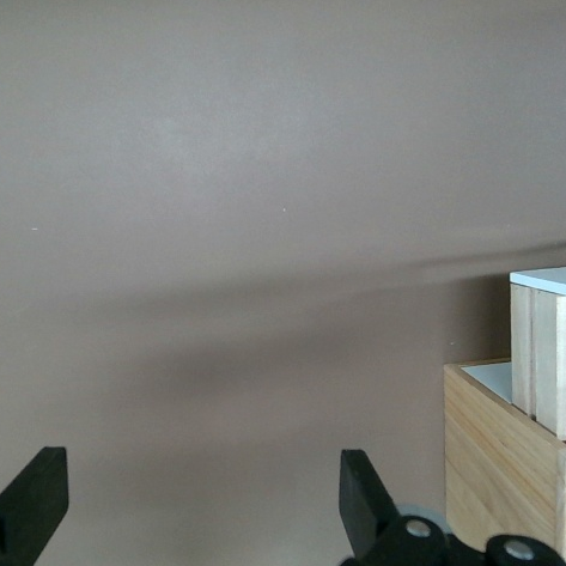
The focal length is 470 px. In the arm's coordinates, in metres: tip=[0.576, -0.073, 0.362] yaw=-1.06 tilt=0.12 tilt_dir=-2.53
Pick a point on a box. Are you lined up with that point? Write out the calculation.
Box: pixel (561, 308)
Where the gripper would land: (221, 272)
Gap right in the image ≈ 0.276 m
Gap up in the image ≈ -0.006 m
Image right, in the arm's axes = (cos(yaw), sin(yaw)) = (cos(-1.06), sin(-1.06)) = (0.489, -0.872)
Image up, in the arm's axes = (-sin(yaw), cos(yaw)) = (0.872, 0.489)
Move = gap right × image right + gap up × image up = 0.276 × (0.489, -0.872) + (-0.006) × (0.872, 0.489) = (0.130, -0.244) m
Target = tip + move = (0.576, -0.073) + (0.130, -0.244) = (0.706, -0.317) m
Distance to move = √(0.130² + (-0.244)²) = 0.276 m
Lined up (within 0.02 m)? 0.276 ≥ 0.02, so no
